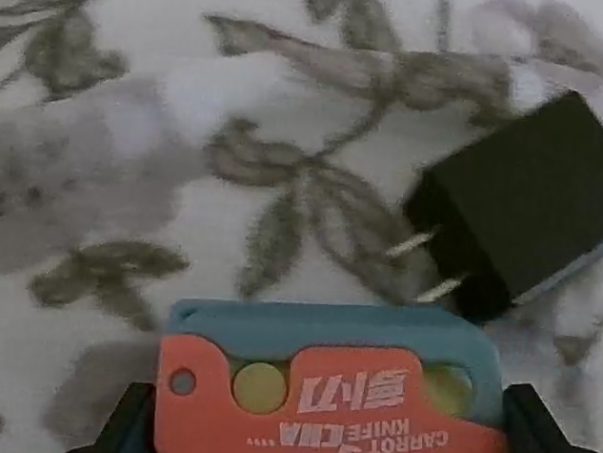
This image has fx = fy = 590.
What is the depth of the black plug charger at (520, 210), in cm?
13.8
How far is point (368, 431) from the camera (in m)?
0.11
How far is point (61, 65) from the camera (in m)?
0.15
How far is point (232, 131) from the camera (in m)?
0.15
